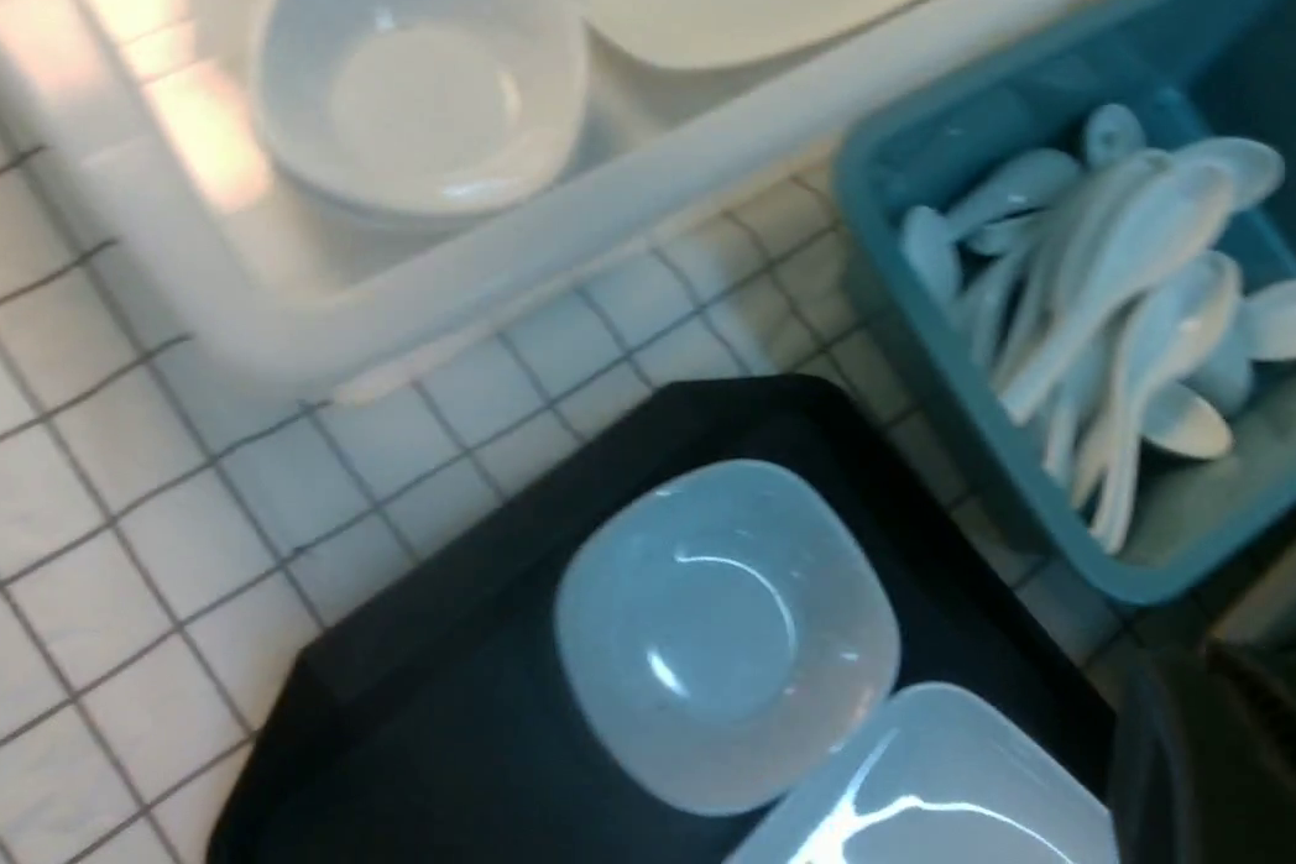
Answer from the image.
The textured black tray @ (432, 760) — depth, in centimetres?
41.0

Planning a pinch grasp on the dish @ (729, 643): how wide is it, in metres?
0.127

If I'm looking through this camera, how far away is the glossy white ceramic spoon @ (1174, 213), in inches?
20.0

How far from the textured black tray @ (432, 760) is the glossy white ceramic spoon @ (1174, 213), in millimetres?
387

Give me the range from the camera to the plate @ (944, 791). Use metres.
0.461

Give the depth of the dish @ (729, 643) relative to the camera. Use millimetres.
449

